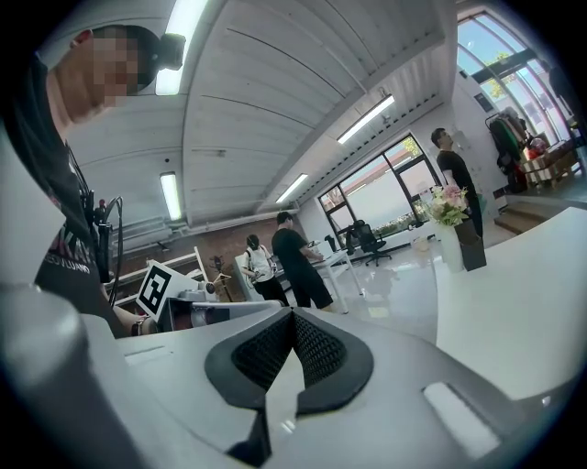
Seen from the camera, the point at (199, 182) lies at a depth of 2.136m.
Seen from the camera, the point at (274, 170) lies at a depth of 2.868m.
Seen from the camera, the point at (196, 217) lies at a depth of 3.125m.
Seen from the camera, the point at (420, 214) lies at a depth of 2.761m.
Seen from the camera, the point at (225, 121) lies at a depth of 1.331m.
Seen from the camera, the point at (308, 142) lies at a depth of 2.200m.
